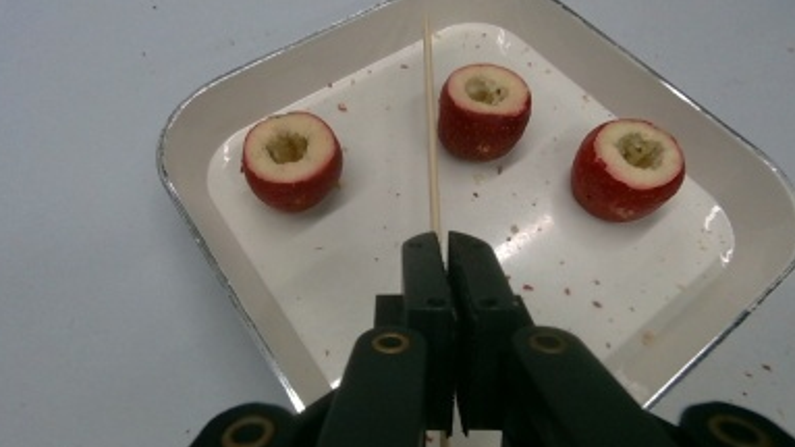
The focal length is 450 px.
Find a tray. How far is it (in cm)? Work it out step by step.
Pixel: (650, 283)
Opposite edges: (177, 204), (794, 197)
Size in pixels = √((794 - 177)² + (204 - 197)²) = 617 px
Real size ≈ 17.6 cm
Depth = focal length · real size / size in pixels = 450 · 17.6 / 617 = 12.8 cm
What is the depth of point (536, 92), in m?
0.17
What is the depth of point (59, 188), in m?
0.15
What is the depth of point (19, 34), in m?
0.18
